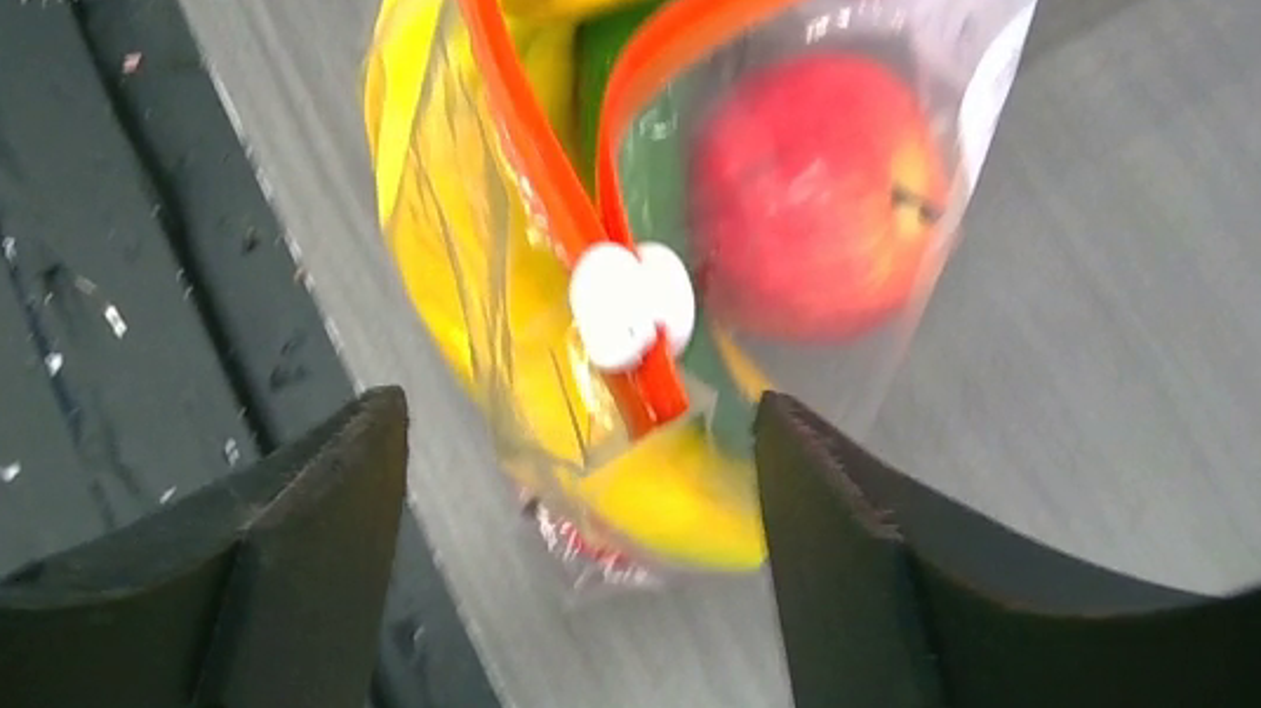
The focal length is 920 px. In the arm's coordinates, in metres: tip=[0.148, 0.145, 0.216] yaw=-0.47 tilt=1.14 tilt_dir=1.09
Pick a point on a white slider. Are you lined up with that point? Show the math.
White slider: at (631, 309)
Going straight down, the gripper lands at: (577, 418)
Error right in the picture ≈ 0.006 m
Error up in the picture ≈ 0.008 m
Picture right, in the arm's axes = (cos(yaw), sin(yaw)) = (cos(-0.47), sin(-0.47)) = (0.892, -0.453)
Picture up, in the arm's axes = (-sin(yaw), cos(yaw)) = (0.453, 0.892)
Move = error right × picture right + error up × picture up = 0.006 × (0.892, -0.453) + 0.008 × (0.453, 0.892) = (0.009, 0.004) m
Goal = tip + move = (0.148, 0.145) + (0.009, 0.004) = (0.157, 0.149) m
Length of the move = √(0.009² + 0.004²) = 0.010 m
Lined up (within 0.02 m)? 0.010 < 0.02, so yes
